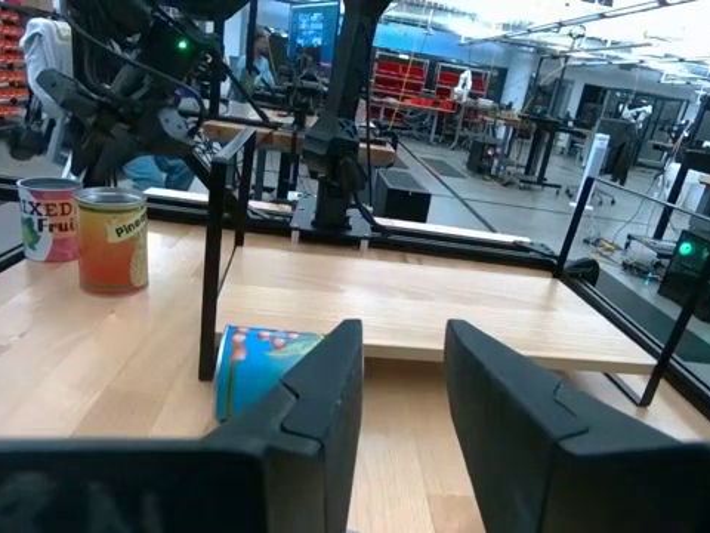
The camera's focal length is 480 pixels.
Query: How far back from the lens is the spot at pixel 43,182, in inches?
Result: Its depth is about 21.4 inches.
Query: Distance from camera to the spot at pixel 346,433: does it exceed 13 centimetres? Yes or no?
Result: No.
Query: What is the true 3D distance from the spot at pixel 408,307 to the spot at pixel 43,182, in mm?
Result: Best guess: 427 millimetres.
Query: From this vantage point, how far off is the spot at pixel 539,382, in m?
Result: Its depth is about 0.073 metres.
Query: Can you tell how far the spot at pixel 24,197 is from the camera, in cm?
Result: Close to 52.9 centimetres.
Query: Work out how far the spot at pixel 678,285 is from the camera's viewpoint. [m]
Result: About 3.097 metres from the camera.
